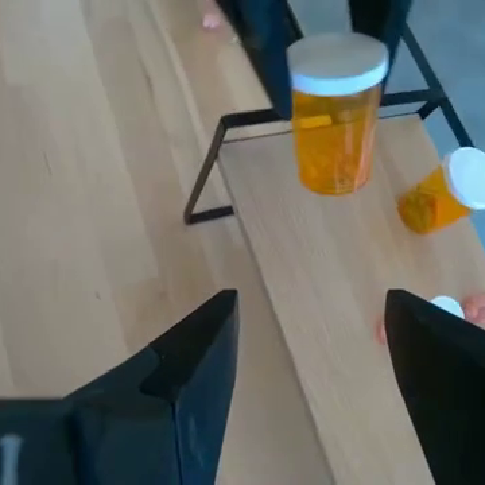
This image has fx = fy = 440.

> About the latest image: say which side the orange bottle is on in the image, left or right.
Right.
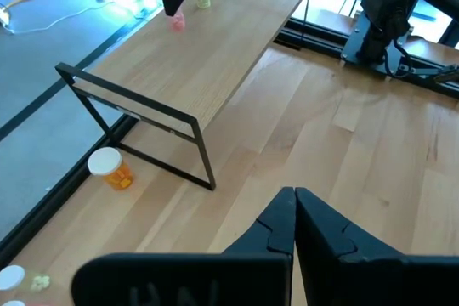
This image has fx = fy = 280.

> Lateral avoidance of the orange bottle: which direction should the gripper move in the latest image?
Right.
